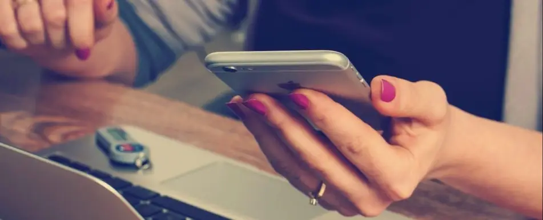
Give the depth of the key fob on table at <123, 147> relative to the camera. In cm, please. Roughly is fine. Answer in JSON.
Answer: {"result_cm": 65}
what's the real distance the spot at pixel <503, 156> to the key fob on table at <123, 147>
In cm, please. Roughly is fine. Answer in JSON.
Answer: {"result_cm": 28}
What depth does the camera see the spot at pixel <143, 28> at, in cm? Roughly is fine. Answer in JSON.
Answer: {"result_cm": 91}
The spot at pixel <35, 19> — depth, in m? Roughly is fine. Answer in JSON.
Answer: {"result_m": 0.70}
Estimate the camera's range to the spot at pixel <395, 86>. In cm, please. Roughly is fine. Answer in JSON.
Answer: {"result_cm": 51}
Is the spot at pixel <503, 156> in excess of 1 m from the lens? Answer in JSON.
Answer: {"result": false}
